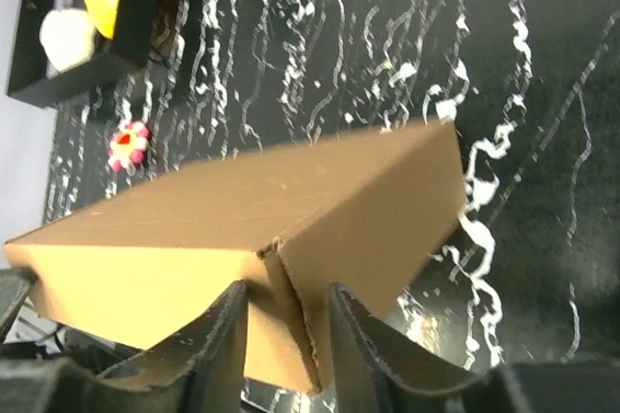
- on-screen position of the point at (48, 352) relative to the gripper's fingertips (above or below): Below
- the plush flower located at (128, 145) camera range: 526 mm
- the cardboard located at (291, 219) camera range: 154 mm
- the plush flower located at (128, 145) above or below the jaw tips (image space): Above
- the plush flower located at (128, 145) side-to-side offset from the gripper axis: Left 198 mm
